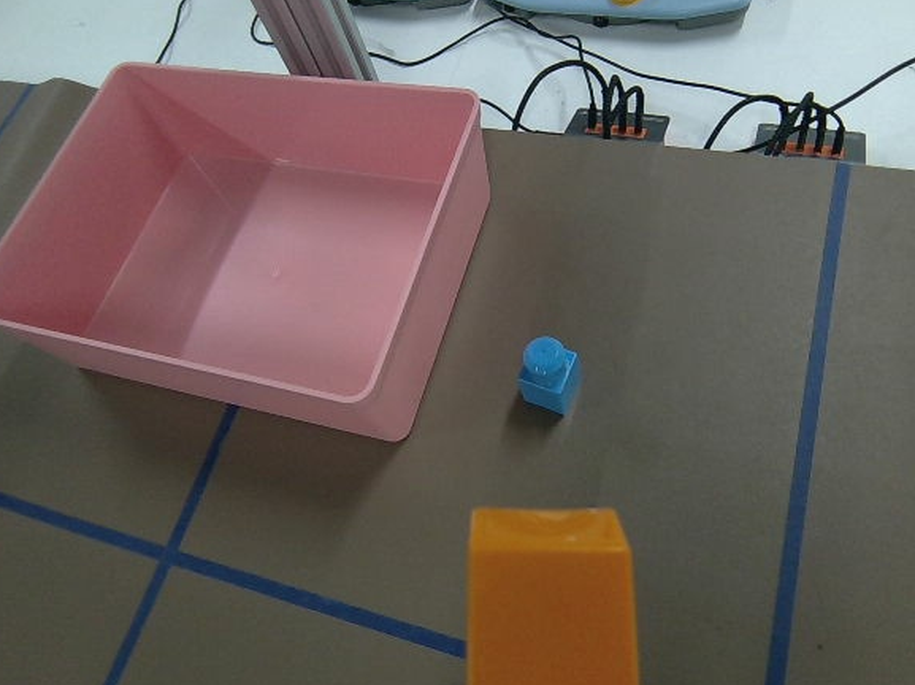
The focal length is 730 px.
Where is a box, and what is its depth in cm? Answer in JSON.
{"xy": [237, 238], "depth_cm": 62.2}
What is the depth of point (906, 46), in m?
0.721
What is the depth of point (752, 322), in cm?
50.6
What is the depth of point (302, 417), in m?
0.518
